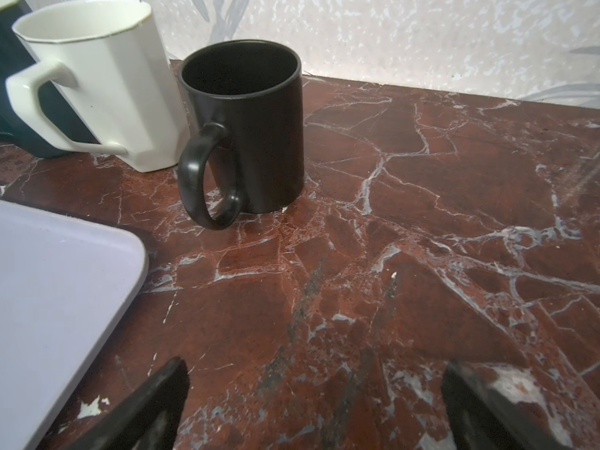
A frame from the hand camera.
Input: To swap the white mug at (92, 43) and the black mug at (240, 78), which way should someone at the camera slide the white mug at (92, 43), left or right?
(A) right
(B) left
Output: (A)
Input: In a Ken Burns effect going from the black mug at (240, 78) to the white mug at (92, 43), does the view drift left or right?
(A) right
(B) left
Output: (B)
